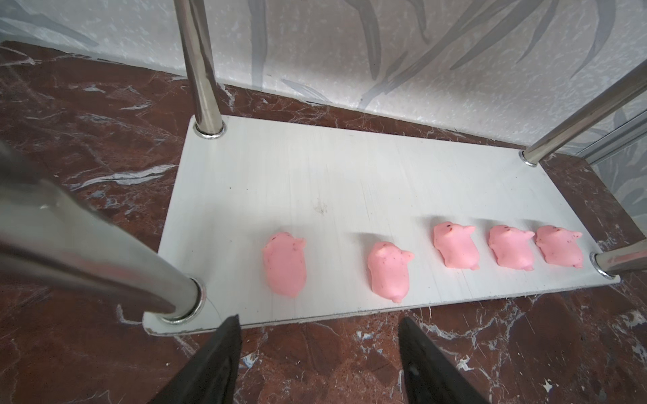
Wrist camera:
[request] If an object sitting exactly at the photo's centre swapped places with the pale pink pig-shaped toy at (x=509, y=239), which way would the pale pink pig-shaped toy move, left or right? Return JSON.
[reply] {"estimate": "left"}
[request] For a person standing where the camera is and facing the same way, which hand, left or right, is nearer to the pale pink pig-shaped toy? Return JSON.
[reply] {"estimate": "right"}
